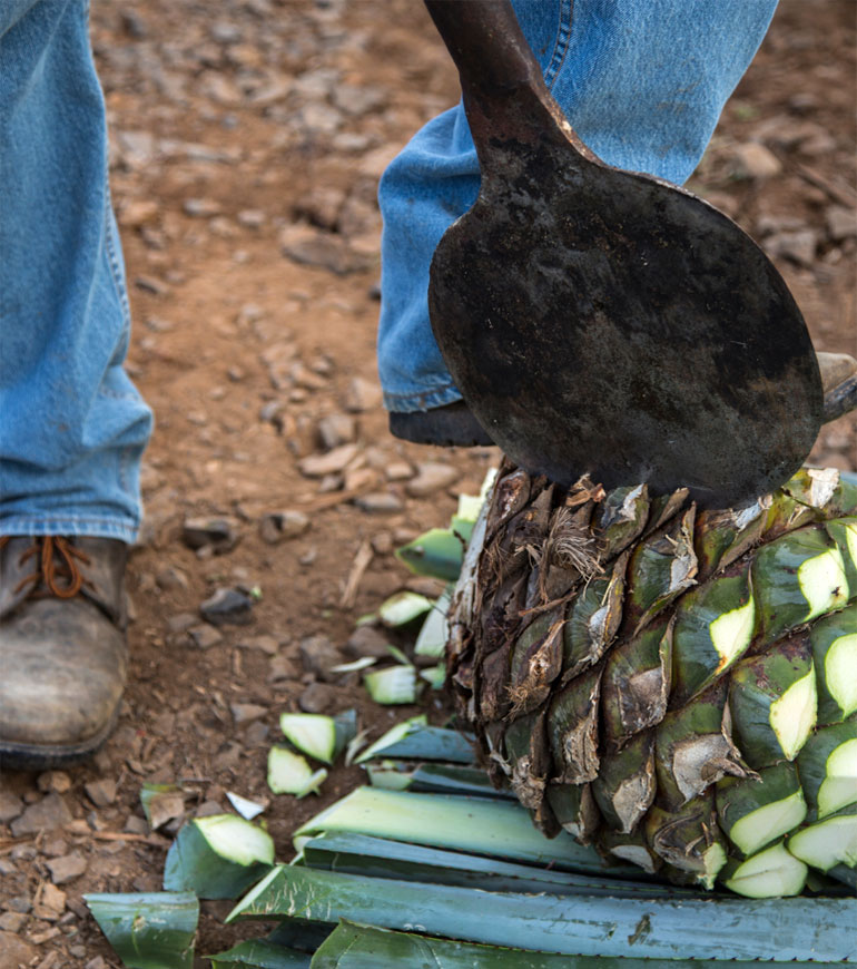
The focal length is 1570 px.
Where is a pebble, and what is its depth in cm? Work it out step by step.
Location: (319, 250)
Opposite edges: (279, 235), (367, 266)
Size in the image = sqrt((367 - 279)**2 + (266 - 235)**2) = 93 px
Physical size ~ 10.8 cm
Depth = focal length * physical size / size in the image = 1570 * 10.8 / 93 = 182.3 cm
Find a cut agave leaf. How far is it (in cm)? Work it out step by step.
Location: (464, 869)
Opposite edges: (304, 849), (698, 896)
Size in the image = sqrt((698 - 304)**2 + (896 - 849)**2) = 397 px
Physical size ~ 26.8 cm
Depth = focal length * physical size / size in the image = 1570 * 26.8 / 397 = 106.0 cm
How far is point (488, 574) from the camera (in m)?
1.026
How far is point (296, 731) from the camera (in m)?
1.217
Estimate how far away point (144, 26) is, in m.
2.253
